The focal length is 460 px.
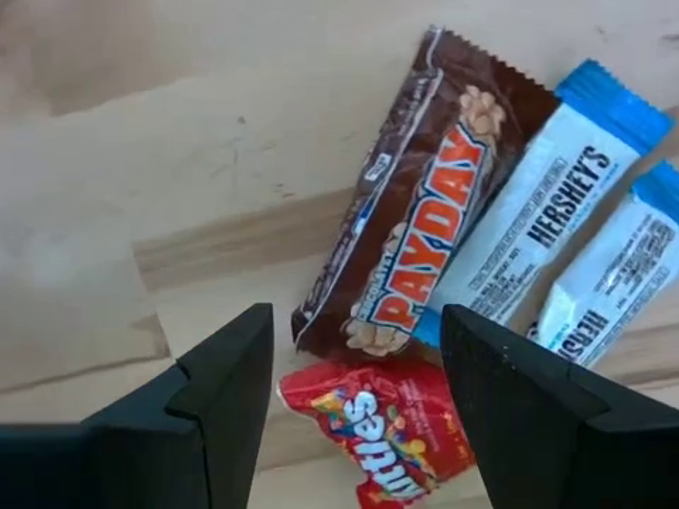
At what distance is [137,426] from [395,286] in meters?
0.082

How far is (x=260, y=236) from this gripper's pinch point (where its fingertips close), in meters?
0.058

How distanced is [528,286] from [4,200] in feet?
0.561

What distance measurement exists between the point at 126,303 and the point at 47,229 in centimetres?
3.6

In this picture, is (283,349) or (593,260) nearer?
(593,260)

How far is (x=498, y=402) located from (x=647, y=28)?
0.120 m

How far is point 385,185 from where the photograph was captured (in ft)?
0.412

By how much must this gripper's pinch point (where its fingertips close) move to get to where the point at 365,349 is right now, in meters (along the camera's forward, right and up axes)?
(0.027, 0.001, -0.011)

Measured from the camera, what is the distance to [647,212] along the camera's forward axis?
0.137m

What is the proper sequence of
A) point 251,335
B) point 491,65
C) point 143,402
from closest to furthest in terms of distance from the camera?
1. point 143,402
2. point 251,335
3. point 491,65

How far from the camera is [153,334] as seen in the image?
16.3 centimetres

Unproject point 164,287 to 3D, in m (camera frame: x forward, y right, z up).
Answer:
(0.157, -0.061, -0.011)

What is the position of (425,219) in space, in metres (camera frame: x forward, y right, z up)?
(0.122, 0.022, 0.009)

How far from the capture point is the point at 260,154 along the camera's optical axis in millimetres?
143

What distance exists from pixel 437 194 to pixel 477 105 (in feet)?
0.086

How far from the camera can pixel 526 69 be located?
135 mm

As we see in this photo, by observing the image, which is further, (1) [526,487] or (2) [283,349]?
(2) [283,349]

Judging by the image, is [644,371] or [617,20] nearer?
[617,20]

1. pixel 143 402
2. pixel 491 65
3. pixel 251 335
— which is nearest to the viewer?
pixel 143 402

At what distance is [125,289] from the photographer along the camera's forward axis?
15.7 cm

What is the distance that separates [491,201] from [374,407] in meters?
0.072

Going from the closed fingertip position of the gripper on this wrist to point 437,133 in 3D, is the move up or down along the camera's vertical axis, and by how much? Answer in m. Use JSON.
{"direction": "up", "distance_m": 0.049}

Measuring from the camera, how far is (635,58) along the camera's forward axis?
13.4cm

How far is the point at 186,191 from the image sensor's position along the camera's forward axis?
14.7cm

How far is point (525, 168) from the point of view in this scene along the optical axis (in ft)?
0.427

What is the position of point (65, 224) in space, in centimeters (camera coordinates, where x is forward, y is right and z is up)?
(15.1, -9.2, 1.0)

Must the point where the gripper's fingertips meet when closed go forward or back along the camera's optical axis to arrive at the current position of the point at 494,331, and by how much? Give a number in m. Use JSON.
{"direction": "back", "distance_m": 0.021}
